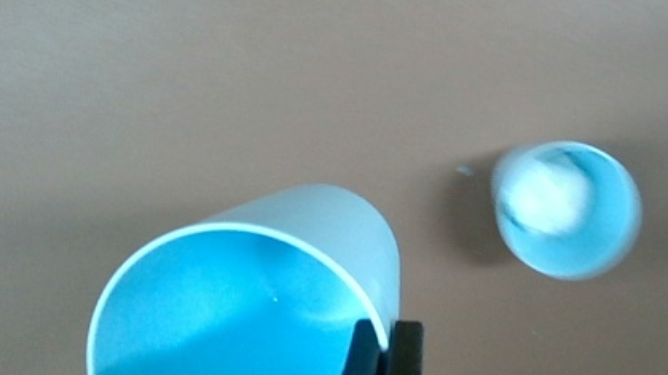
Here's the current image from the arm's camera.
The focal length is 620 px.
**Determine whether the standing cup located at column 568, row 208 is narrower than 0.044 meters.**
No

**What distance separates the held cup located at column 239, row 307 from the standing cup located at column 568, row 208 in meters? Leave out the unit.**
0.251

